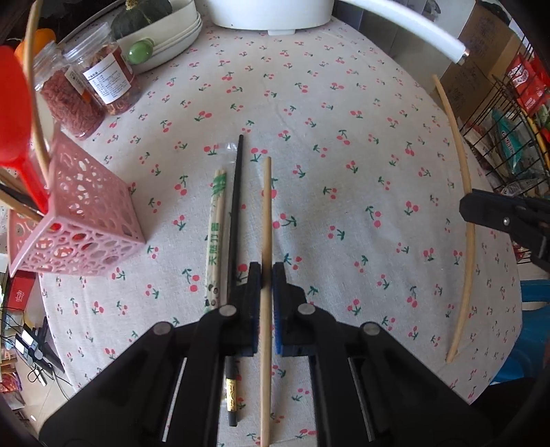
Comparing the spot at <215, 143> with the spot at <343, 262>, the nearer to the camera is the spot at <343, 262>.
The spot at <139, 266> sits 14.8 cm from the camera.
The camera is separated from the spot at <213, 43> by 22.9 cm.
